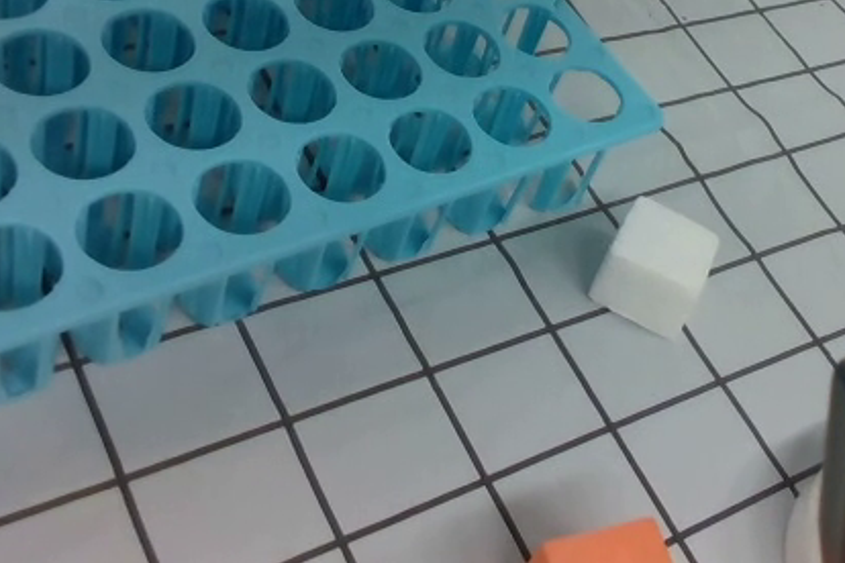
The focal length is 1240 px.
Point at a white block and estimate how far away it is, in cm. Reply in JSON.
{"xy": [650, 280], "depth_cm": 42.9}
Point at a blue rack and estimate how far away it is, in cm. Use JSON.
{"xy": [268, 49], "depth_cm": 40.4}
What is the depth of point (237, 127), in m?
0.382
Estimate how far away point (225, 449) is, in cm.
36.0
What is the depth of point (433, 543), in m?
0.361
